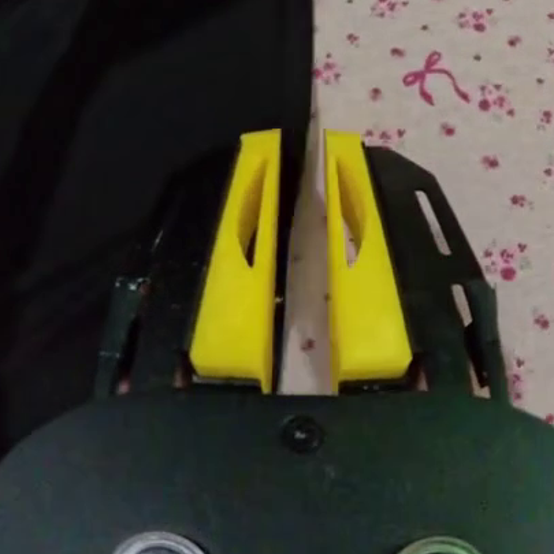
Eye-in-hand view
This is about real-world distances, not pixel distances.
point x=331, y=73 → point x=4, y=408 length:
0.355 meters
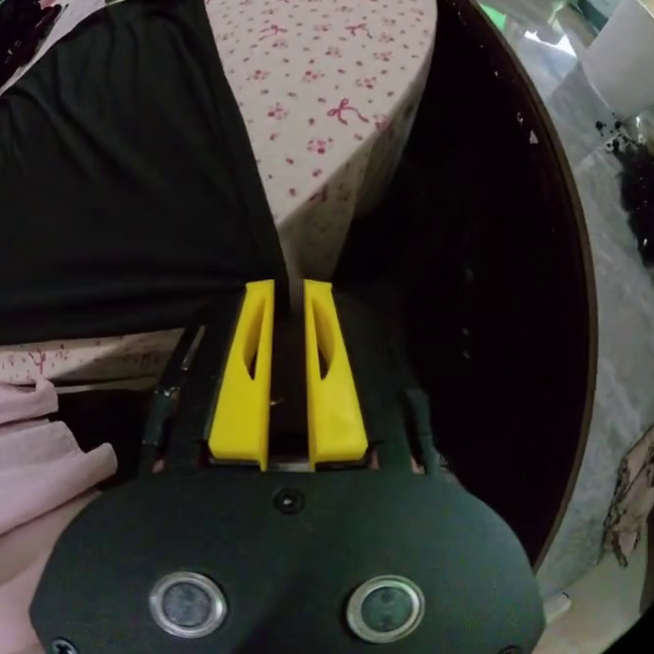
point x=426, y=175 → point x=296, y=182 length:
0.888 meters
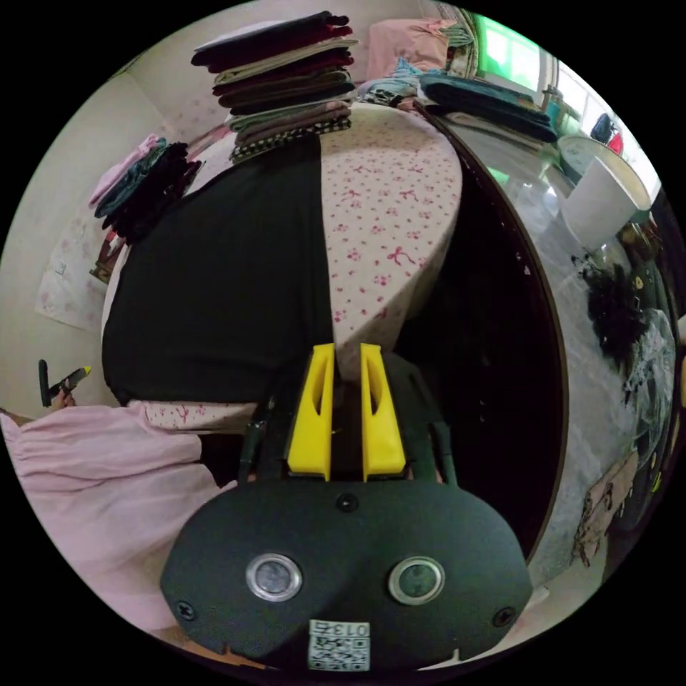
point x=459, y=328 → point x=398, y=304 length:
0.766 meters
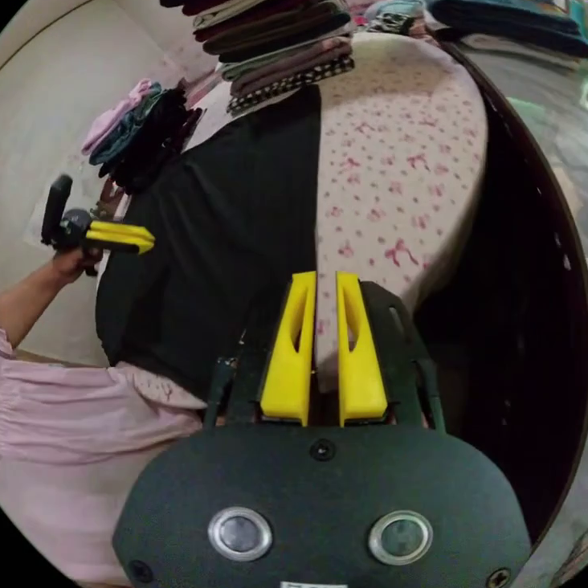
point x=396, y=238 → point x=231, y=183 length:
0.328 meters
